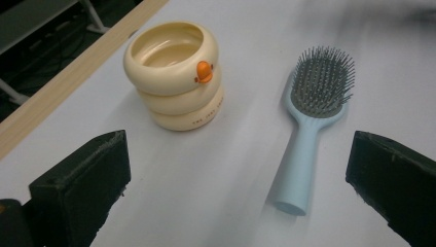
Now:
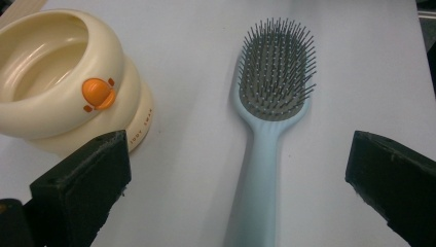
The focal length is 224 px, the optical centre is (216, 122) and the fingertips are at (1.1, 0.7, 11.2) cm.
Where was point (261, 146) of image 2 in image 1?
[304, 134]
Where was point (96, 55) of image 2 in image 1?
[205, 49]
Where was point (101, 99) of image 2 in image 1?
[204, 76]
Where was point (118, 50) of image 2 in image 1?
[217, 49]
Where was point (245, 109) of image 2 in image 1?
[294, 107]
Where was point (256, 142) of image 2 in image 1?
[300, 131]
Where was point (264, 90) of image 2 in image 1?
[312, 92]
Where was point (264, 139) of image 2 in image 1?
[306, 130]
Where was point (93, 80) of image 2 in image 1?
[203, 62]
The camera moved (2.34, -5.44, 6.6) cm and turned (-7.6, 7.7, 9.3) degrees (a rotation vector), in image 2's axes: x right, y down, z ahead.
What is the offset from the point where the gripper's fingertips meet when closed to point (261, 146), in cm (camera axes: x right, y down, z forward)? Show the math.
Same point in image 1: (304, 134)
Lens distortion: small
Corrected for the turn = (304, 134) rotated by (7.6, -7.7, -9.3) degrees = (270, 93)
Shift in y = 93 - 146 = -53 px
Pixels from centre = 93 - 122 = -29 px
Depth = (focal length * move down - pixels from centre * move ahead) / shift = (224 * (-5.44) - (-29) * 6.6) / (-53) = (-1218.56 - (-191.4)) / (-53) = -1027.16 / (-53) = 19.4 cm
Right of the camera = (x - centre x) * depth / focal length = (261 - 216) * 19.4 / 224 = 3.9 cm
Down from the camera = (y - centre y) * depth / focal length = (146 - 122) * 19.4 / 224 = 2.1 cm
From the fingertips = (right, down, depth) - fingertips = (3.9, 2.1, 19.4) - (1.1, 0.7, 11.2) = (2.8, 1.4, 8.2) cm
Would the fingertips close on that exact spot? no
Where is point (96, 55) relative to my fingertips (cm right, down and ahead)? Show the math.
Same point in image 1: (205, 49)
Lens distortion: small
Corrected for the turn = (205, 49) rotated by (7.6, -7.7, -9.3) degrees = (158, 18)
Shift in x = 158 - 96 = 62 px
Pixels from centre = 158 - 216 = -58 px
Depth = (focal length * move right - pixels from centre * move ahead) / shift = (224 * 2.34 - (-58) * 6.6) / 62 = (524.16 - (-382.8)) / 62 = 906.96 / 62 = 14.6 cm
Right of the camera ~ -8.0 cm
Down from the camera ~ -4.5 cm
From the fingertips = (right, down, depth) - fingertips = (-8.0, -4.5, 14.6) - (1.1, 0.7, 11.2) = (-9.1, -5.2, 3.4) cm
Would the fingertips close on that exact spot? no
